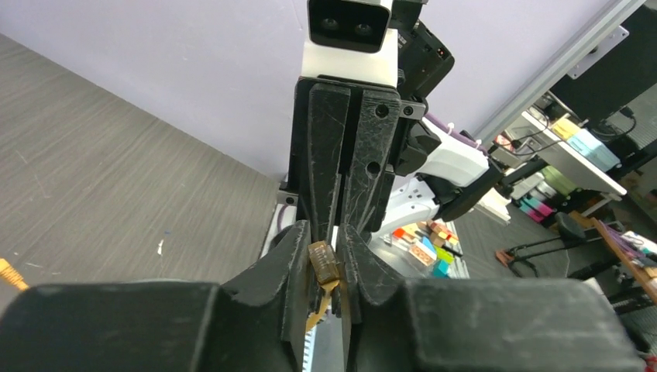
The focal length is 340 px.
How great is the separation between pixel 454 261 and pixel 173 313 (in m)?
1.02

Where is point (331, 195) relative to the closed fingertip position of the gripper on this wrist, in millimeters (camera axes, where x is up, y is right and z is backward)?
(14, 4, -33)

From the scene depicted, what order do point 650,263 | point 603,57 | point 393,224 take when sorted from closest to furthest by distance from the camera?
point 393,224, point 603,57, point 650,263

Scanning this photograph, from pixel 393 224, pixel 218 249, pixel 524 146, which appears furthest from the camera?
pixel 524 146

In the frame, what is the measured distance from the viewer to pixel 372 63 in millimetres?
194

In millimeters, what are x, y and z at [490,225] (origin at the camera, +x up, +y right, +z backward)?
(-406, 1752, -3591)

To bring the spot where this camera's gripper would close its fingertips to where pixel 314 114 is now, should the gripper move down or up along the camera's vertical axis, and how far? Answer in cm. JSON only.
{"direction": "up", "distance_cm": 5.8}

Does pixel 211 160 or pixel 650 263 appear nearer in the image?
pixel 211 160

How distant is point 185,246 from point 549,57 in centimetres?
72.2

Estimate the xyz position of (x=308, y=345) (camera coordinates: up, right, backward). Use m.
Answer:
(-0.253, -0.032, -0.538)

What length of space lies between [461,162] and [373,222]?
0.888ft

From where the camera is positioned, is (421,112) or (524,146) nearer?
(421,112)

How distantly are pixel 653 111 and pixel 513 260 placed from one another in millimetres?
2617

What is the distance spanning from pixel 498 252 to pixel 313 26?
11.500 feet

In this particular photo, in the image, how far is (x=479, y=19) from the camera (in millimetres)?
581

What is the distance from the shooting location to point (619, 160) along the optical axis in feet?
13.23

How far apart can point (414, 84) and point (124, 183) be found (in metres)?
0.51

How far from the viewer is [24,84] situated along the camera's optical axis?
57.9cm

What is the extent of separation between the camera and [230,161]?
29.10 inches

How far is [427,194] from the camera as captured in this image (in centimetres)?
53.9

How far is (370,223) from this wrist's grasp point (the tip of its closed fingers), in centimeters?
8.3

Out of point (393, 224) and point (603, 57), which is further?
point (603, 57)

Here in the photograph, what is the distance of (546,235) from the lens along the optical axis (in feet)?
14.46

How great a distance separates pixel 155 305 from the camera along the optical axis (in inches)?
1.28

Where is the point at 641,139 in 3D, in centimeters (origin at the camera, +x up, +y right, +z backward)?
(58.4, 372.1, -393.8)

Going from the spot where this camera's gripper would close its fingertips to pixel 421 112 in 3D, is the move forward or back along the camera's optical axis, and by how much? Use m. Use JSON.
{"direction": "forward", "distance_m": 0.051}

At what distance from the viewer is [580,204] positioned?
170.43 inches
